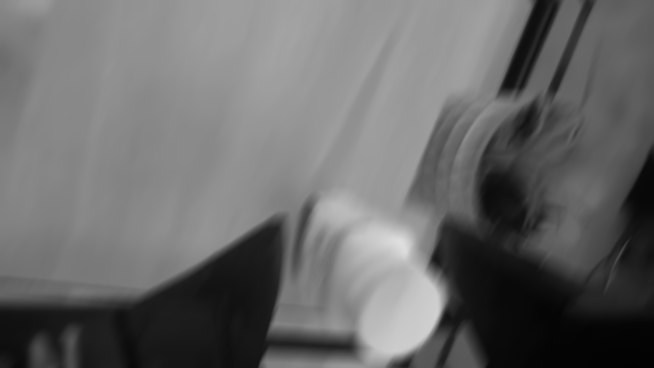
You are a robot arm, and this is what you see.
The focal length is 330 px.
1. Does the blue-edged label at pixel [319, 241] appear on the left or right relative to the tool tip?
Left.
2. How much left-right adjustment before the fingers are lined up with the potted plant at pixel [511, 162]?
Right 5.1 in.
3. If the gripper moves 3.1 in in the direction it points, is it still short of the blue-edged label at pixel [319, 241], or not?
No.
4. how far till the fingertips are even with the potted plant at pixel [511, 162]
5.8 in.
